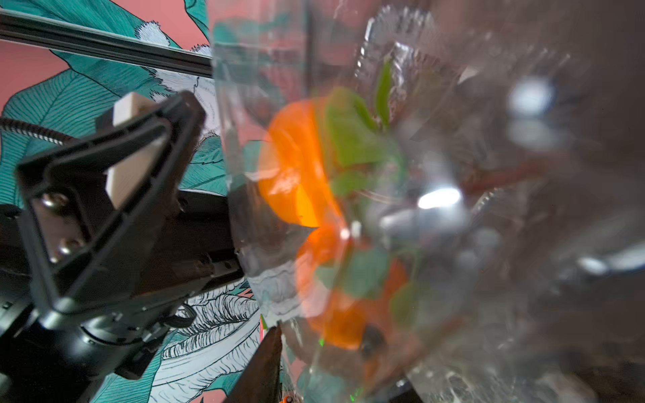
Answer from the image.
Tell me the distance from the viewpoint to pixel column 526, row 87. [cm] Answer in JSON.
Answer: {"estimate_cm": 8.4}
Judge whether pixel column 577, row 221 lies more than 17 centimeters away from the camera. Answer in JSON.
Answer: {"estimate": false}
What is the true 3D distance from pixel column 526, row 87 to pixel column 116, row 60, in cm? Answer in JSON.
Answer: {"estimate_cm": 70.2}
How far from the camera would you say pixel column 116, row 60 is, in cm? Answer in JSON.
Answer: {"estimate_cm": 48.7}
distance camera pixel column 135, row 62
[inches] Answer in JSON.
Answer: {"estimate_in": 19.5}
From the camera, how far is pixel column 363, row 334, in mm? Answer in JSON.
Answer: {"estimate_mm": 111}
